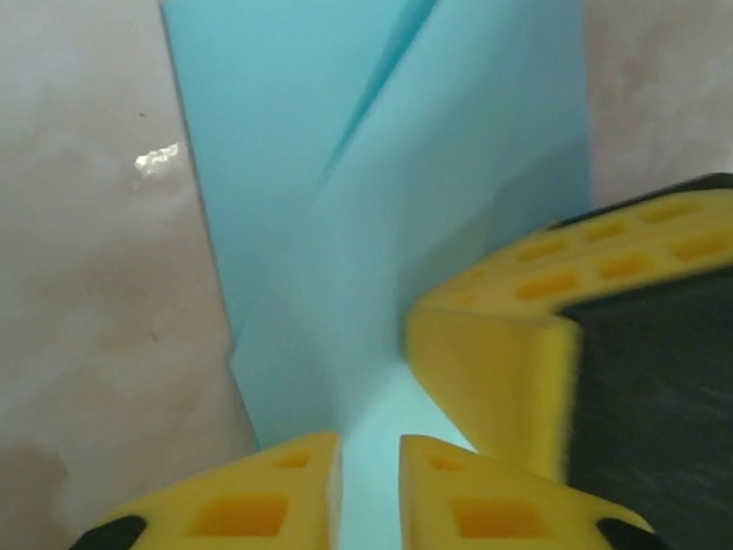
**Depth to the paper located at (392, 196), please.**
~10.7 centimetres

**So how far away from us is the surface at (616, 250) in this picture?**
~9.0 centimetres

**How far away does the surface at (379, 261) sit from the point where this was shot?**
~10.8 centimetres

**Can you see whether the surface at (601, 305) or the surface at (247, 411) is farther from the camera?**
The surface at (247, 411)

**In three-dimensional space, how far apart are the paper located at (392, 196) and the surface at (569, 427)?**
~5.2 centimetres

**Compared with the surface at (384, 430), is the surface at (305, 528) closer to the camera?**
Yes

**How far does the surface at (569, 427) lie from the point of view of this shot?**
~7.6 centimetres

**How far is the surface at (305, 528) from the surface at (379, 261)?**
~5.5 centimetres

